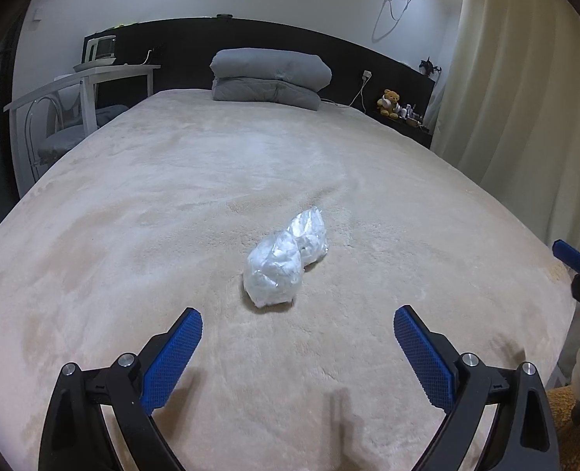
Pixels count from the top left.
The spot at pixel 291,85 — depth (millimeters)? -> The camera is 1173 mm from the spot at pixel 291,85.
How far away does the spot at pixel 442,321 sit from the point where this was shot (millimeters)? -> Close to 206 mm.
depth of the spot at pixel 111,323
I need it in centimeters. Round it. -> Maybe 14 cm.
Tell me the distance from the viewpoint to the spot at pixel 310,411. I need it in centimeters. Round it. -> Around 13 cm.
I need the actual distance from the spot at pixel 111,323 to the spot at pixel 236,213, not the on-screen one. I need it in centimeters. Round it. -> Around 18 cm.
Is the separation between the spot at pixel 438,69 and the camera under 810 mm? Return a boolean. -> False
